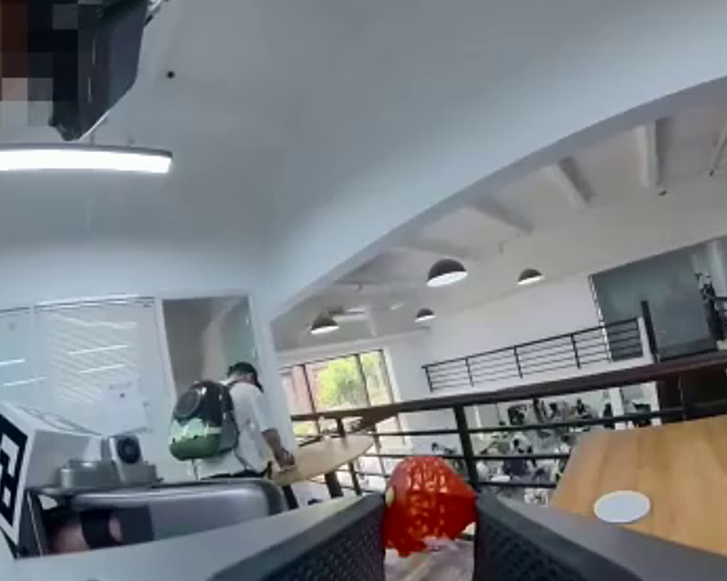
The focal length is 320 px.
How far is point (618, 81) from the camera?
99.9 centimetres

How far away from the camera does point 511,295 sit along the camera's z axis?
254.00 inches

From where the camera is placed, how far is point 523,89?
4.447 feet

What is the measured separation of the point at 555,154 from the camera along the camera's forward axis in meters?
1.316

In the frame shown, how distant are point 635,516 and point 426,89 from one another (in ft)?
7.441

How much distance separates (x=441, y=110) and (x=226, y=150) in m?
1.912

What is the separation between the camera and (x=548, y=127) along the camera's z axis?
124.8 cm

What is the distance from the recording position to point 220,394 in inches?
57.52

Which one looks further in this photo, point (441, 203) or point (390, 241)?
point (390, 241)

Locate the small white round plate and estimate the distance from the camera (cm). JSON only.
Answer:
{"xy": [622, 508], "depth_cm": 50.7}

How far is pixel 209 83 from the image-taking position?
2.109m

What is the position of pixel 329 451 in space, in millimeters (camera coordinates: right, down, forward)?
(-272, 1124, 2088)

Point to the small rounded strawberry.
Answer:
(426,495)

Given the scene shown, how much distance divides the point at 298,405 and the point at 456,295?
430.0 cm

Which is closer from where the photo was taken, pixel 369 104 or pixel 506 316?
pixel 369 104

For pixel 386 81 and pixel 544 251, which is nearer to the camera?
pixel 386 81

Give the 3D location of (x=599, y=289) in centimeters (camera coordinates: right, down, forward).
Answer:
(457.1, -17.5, 520.4)

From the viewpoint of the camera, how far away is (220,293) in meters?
2.946

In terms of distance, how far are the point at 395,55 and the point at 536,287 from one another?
5473mm
